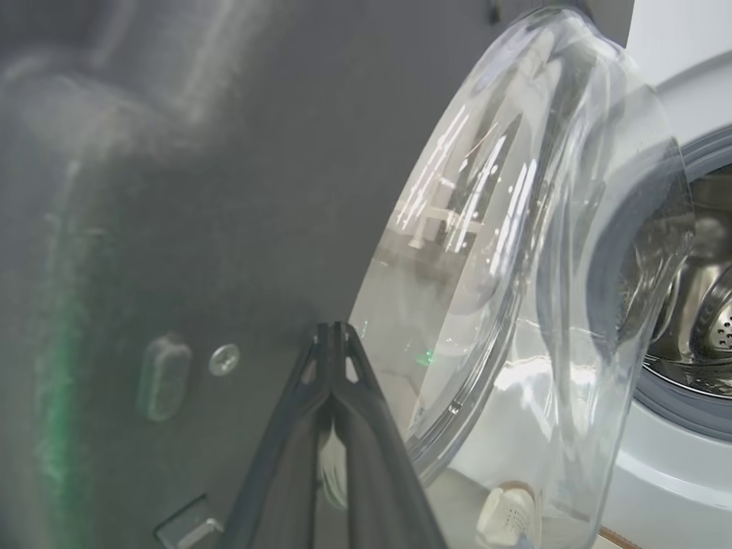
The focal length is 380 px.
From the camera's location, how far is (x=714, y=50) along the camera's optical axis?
31.1 centimetres

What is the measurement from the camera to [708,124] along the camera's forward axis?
0.334 meters

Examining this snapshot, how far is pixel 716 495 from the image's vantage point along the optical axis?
41.8cm

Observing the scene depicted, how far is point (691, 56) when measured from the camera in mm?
320

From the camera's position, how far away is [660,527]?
1.468 feet

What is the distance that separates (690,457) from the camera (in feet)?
1.403

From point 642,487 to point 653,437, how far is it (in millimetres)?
61

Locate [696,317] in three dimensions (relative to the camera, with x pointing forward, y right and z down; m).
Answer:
(0.642, 0.545, 0.071)

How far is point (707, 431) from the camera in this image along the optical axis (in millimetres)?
412

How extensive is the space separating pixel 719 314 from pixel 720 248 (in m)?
0.110

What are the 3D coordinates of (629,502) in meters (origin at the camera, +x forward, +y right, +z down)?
(0.457, 0.311, 0.269)

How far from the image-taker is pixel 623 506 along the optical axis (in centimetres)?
46.2

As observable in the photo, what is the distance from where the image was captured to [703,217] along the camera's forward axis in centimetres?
60.1

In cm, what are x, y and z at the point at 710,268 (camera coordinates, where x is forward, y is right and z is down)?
(62.0, 55.0, -1.0)
